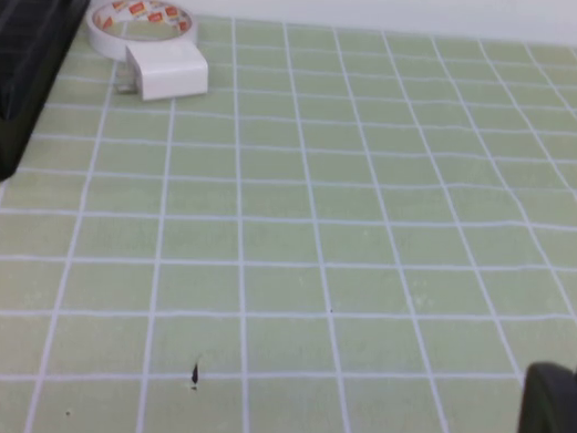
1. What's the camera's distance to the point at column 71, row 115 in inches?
19.7
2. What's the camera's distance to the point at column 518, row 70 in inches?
25.8
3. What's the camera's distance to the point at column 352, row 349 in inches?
14.4
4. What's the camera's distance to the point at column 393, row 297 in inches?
15.8
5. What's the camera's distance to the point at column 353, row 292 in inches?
15.7
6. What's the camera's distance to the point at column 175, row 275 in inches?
15.4
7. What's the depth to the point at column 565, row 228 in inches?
18.7
